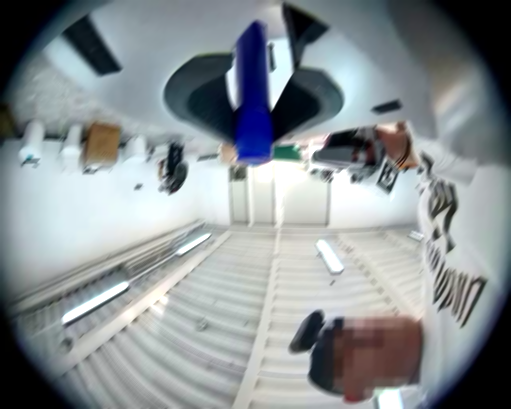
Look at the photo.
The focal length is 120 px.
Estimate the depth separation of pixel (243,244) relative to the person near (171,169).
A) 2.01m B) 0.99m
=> B)
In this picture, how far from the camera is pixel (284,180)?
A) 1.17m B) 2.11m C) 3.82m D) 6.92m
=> C)
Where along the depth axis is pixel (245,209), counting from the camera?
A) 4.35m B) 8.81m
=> A)
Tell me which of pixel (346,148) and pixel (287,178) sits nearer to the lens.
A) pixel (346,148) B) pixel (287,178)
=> A)
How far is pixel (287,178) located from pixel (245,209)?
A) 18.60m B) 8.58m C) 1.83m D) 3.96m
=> C)
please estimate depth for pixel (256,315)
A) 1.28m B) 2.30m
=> A)
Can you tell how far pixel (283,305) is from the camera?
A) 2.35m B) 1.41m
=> B)
